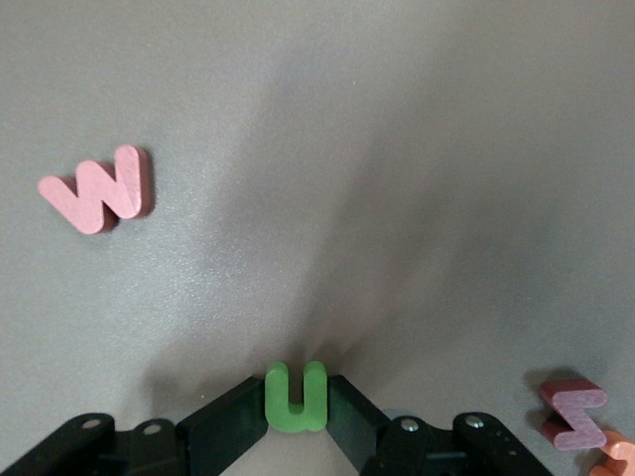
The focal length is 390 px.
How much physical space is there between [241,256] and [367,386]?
70mm

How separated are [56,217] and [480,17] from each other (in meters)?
0.17

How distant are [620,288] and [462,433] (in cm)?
10.3

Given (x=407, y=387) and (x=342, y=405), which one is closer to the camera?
(x=342, y=405)

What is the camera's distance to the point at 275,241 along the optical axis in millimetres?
143

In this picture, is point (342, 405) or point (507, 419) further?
point (507, 419)

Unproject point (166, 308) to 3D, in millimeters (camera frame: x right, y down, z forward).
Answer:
(-57, 25, 142)

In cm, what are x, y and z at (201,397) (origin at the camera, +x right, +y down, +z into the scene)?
(-4.5, 5.9, 14.5)

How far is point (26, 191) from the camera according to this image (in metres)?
0.14

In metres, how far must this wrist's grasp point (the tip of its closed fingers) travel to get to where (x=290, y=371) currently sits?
0.02

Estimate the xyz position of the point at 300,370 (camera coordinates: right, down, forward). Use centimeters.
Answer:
(-0.8, 4.9, 14.6)

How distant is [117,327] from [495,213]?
149mm

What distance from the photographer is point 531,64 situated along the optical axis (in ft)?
0.47

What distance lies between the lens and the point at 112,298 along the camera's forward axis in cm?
14.1

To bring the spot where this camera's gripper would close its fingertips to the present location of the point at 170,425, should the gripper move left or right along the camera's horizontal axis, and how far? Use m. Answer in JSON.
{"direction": "left", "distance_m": 0.032}

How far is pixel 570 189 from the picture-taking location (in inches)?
5.84

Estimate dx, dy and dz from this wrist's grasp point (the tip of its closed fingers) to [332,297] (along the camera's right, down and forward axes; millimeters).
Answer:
(15, -41, -19)

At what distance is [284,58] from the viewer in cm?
13.9

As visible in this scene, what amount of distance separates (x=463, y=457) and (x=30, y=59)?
18.6 cm

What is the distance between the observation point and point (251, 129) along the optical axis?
0.459 ft

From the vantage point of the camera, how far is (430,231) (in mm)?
146

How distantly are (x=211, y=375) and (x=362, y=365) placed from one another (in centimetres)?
5.7

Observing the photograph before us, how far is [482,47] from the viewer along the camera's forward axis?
0.14m
